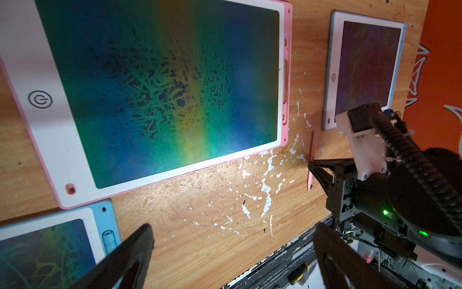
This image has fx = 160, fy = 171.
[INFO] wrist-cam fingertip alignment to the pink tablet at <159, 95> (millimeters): left 76, then up 52
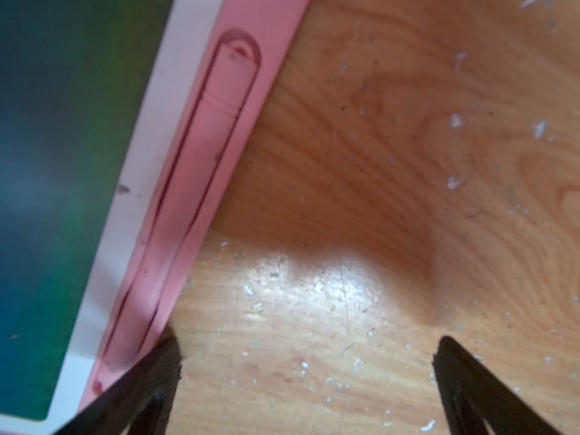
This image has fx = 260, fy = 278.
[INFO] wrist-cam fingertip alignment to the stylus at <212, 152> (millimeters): left 24, then up 69
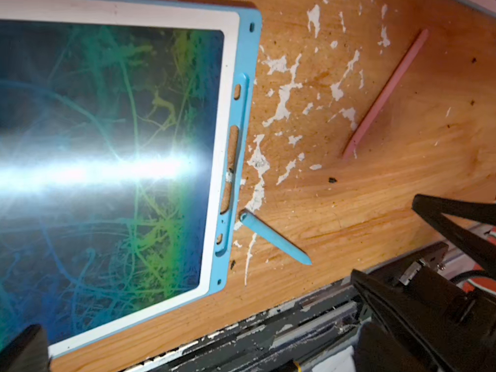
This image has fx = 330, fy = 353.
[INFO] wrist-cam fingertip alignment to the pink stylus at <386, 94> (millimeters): right 155, then up 5
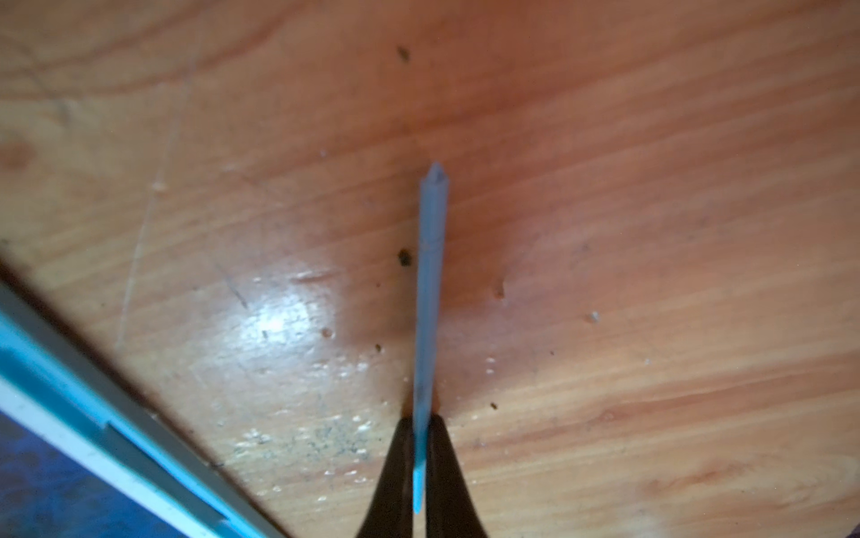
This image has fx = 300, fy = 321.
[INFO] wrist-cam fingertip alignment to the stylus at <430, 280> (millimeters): right 1, then up 54
